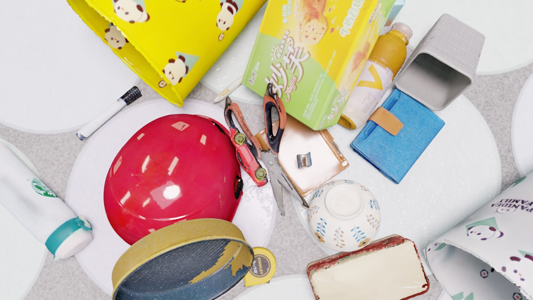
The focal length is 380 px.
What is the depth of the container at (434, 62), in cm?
60.6
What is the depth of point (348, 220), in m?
0.552
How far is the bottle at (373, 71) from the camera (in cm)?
62.8
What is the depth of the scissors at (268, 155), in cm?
60.9
